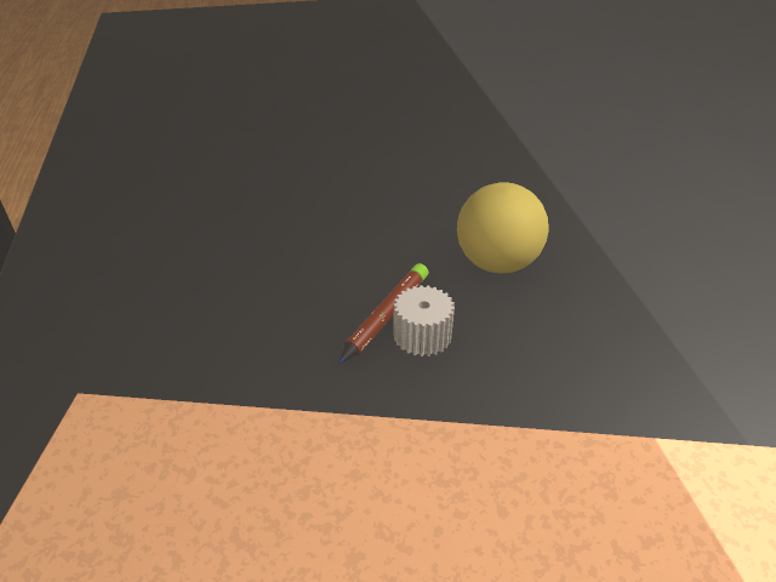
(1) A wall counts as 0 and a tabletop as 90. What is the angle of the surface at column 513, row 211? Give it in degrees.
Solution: 56°
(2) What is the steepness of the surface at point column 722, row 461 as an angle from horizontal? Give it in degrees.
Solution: 0°
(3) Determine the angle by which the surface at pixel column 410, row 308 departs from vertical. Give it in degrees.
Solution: 90°
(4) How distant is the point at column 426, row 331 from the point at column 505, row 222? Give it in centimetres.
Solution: 8.3 cm
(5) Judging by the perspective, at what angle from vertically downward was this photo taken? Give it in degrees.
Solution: 49°
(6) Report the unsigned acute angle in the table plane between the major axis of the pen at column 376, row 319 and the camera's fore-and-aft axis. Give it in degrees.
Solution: 31°
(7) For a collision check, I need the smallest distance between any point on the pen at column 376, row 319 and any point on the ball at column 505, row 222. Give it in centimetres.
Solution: 2.5 cm
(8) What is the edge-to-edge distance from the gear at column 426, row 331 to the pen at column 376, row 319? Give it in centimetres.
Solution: 0.4 cm
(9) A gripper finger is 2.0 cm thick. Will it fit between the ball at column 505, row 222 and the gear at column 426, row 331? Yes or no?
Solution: Yes
